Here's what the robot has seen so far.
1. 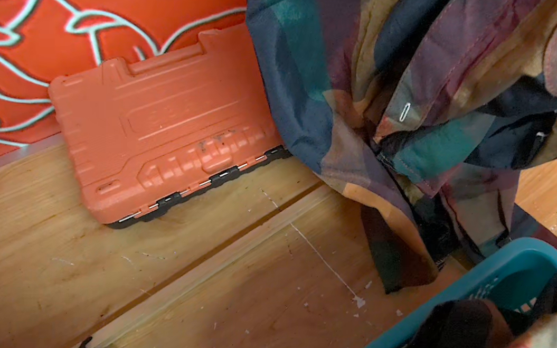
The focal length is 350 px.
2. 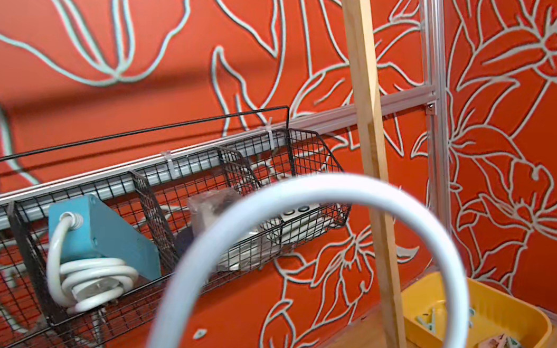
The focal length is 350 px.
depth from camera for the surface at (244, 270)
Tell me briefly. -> Maybe 42.6 centimetres.
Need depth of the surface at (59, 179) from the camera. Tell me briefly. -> The surface at (59, 179) sits about 47.1 centimetres away.
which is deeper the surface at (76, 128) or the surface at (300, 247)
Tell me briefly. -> It would be the surface at (300, 247).
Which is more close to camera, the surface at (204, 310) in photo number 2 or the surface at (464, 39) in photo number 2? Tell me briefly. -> The surface at (204, 310) in photo number 2 sits closer.
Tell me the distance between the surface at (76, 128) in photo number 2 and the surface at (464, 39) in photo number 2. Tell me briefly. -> I'd say 66.5 centimetres.
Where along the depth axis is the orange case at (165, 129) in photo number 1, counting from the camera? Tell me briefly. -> About 43.7 centimetres.
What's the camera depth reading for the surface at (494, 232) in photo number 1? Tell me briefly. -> 36.6 centimetres, roughly.
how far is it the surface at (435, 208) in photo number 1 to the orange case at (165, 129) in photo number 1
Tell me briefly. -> Estimated: 31.9 centimetres.
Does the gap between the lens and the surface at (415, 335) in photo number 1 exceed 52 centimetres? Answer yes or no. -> No.
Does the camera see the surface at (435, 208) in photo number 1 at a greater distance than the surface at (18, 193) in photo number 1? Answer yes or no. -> No.
